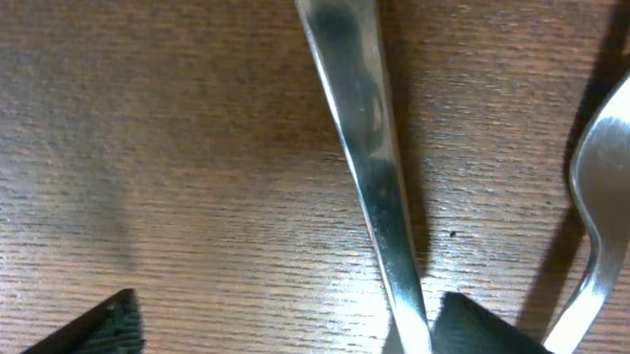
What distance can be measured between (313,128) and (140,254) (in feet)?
0.190

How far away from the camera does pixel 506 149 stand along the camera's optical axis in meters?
0.096

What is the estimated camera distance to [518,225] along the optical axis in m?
0.104

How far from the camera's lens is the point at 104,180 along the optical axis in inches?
3.72

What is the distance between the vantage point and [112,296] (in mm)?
83

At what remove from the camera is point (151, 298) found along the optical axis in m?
0.108

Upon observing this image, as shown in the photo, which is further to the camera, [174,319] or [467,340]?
[174,319]

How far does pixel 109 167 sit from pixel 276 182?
4.2cm

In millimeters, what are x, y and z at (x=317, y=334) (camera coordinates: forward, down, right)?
(114, 46, 0)

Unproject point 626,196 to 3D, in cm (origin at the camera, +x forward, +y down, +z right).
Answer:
(9.8, 0.5, 7.5)

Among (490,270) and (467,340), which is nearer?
(467,340)

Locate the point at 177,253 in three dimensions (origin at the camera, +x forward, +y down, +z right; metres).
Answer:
(0.103, 0.020, -0.037)

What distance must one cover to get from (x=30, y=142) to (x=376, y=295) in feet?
0.320

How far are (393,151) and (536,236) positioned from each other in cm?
4.6

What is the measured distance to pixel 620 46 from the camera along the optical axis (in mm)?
88

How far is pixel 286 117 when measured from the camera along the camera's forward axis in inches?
3.57

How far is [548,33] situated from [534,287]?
0.067 metres

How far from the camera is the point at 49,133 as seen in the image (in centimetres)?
8.9

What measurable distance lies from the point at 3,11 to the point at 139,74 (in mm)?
31

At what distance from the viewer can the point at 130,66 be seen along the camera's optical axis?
0.085 m
